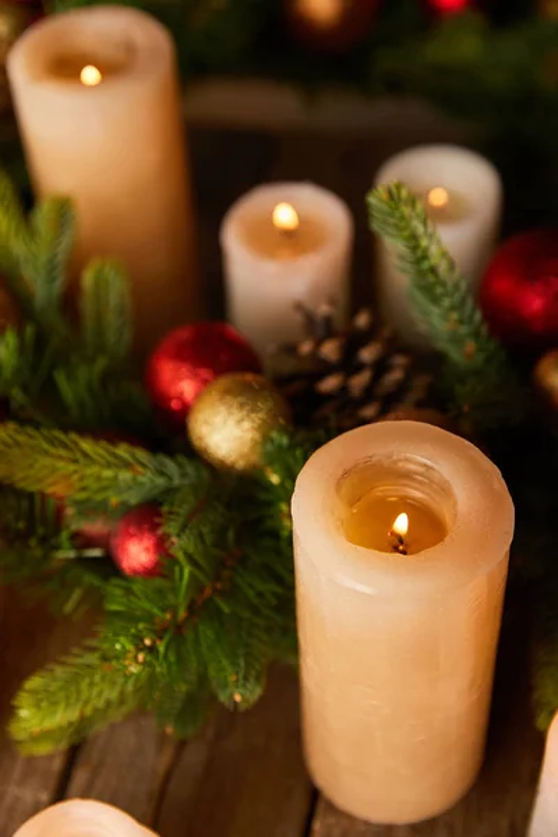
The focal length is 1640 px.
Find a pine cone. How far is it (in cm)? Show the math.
Position in the image: (348, 373)
Edge pixels: (274, 364), (431, 382)
Apparent span = sqrt((431 - 274)^2 + (382 - 364)^2) = 158 px
Actual span ≈ 6.9 cm
Distance from the camera = focal length * actual span / apparent span = 1640 * 6.9 / 158 = 71.6 cm
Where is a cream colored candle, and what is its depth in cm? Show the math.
Position in the image: (399, 614)
Edge pixels: (391, 820), (405, 421)
Apparent span = sqrt((405 - 391)^2 + (820 - 421)^2) = 399 px
Actual span ≈ 14.4 cm
Distance from the camera = focal length * actual span / apparent span = 1640 * 14.4 / 399 = 59.2 cm
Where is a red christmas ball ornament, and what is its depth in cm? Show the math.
Position in the image: (194, 366)
Edge pixels: (149, 396), (239, 334)
Apparent span = sqrt((239 - 149)^2 + (396 - 334)^2) = 109 px
Actual span ≈ 4.6 cm
Distance from the camera = focal length * actual span / apparent span = 1640 * 4.6 / 109 = 69.2 cm
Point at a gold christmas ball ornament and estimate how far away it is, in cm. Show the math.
Position in the image: (236, 420)
Edge pixels: (205, 459), (267, 381)
Apparent span = sqrt((267 - 205)^2 + (459 - 381)^2) = 100 px
Actual span ≈ 4.0 cm
Distance from the camera = focal length * actual span / apparent span = 1640 * 4.0 / 100 = 65.6 cm
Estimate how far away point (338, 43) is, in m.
0.858
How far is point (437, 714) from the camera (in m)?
0.610
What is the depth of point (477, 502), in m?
0.577
